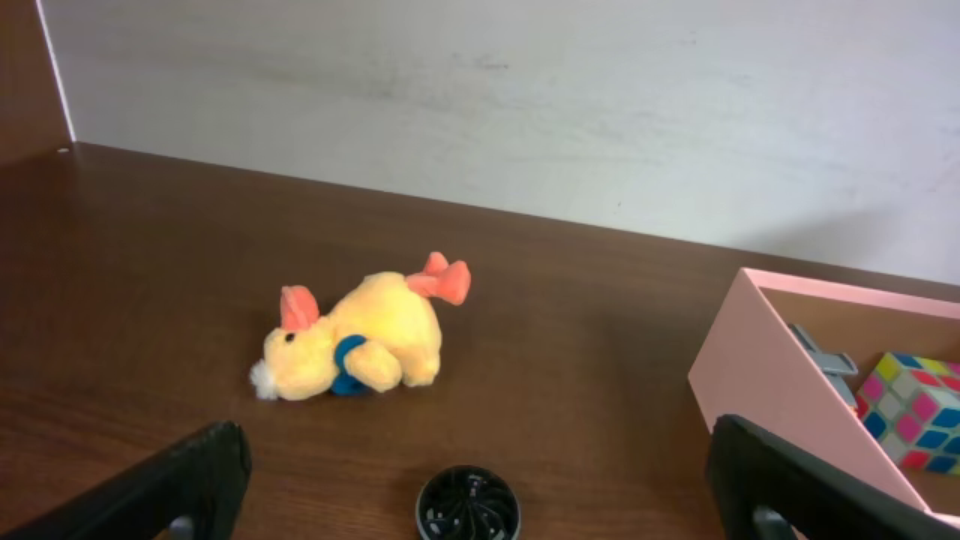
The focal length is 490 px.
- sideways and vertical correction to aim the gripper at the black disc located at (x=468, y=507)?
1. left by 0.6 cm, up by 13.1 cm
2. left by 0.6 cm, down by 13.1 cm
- 2
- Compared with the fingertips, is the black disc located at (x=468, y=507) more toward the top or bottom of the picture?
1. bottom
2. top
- 1
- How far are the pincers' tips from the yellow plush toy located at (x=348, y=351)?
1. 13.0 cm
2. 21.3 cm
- 2
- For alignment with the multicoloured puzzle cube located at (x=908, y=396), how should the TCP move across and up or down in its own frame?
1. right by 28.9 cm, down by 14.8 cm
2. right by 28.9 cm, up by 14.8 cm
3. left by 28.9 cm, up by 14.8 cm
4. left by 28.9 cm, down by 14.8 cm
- 1
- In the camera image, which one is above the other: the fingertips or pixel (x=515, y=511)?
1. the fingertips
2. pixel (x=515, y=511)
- 1
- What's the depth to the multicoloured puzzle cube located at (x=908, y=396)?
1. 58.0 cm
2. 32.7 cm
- 2
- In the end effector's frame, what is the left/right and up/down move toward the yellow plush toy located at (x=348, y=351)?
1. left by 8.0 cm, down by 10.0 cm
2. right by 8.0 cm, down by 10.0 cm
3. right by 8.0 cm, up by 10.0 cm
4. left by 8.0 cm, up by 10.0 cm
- 1
